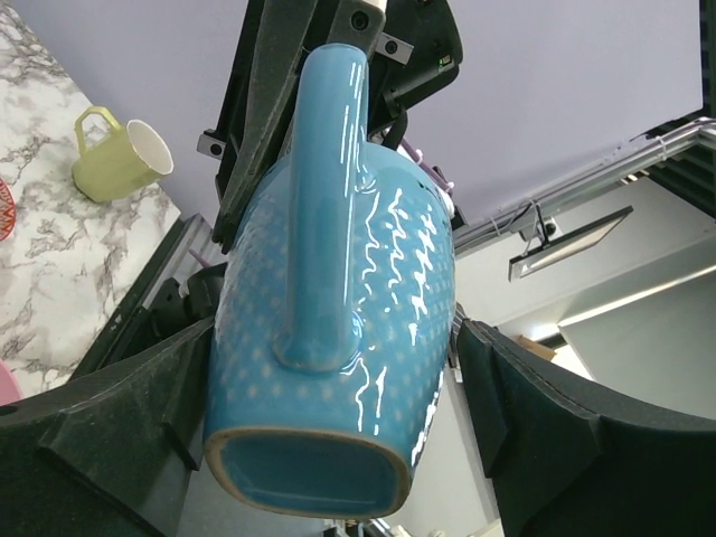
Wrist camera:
- Suppose the right side of the image were blacked out. Would the part of the red-patterned bowl seen at (x=8, y=215) be hidden?
- no
- Laying a cloth over one half of the frame, left or right, which half leaves the part of the red-patterned bowl seen at (x=8, y=215) uncovered?
- right
